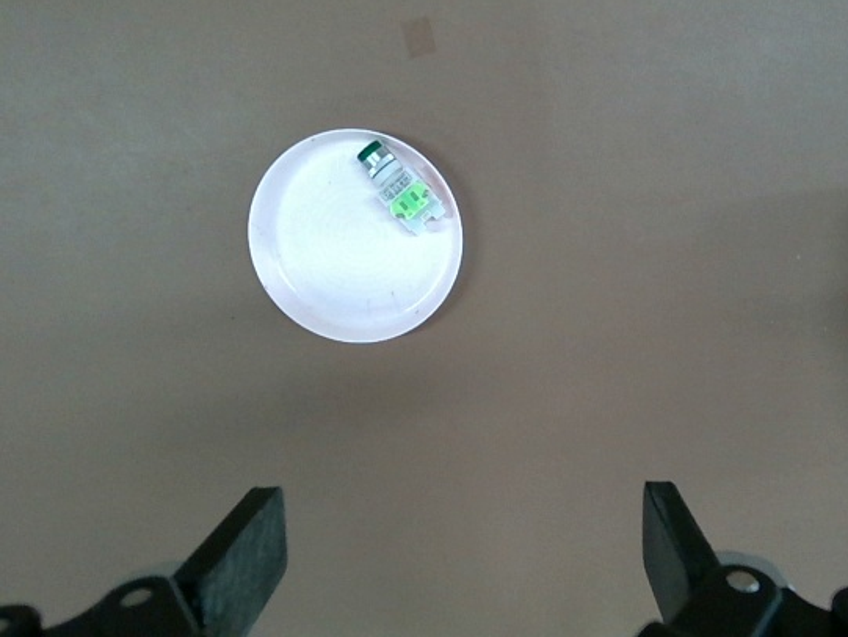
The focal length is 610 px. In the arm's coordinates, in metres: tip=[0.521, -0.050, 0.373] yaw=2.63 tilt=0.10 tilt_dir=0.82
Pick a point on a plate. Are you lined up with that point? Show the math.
Plate: at (361, 280)
Spot straight below the gripper: (505, 256)
Offset right in the image ≈ -0.129 m
Offset up in the image ≈ -0.020 m
Image right, in the arm's axes = (cos(yaw), sin(yaw)) = (cos(2.63), sin(2.63)) = (-0.872, 0.490)
Image up, in the arm's axes = (-sin(yaw), cos(yaw)) = (-0.490, -0.872)
Move = offset right × image right + offset up × image up = -0.129 × (-0.872, 0.490) + (-0.020) × (-0.490, -0.872) = (0.122, -0.046) m
Goal = tip + move = (0.521, -0.050) + (0.122, -0.046) = (0.643, -0.096) m
Distance to move = √(0.122² + (-0.046)²) = 0.130 m
Lined up (within 0.02 m)? 0.130 ≥ 0.02, so no
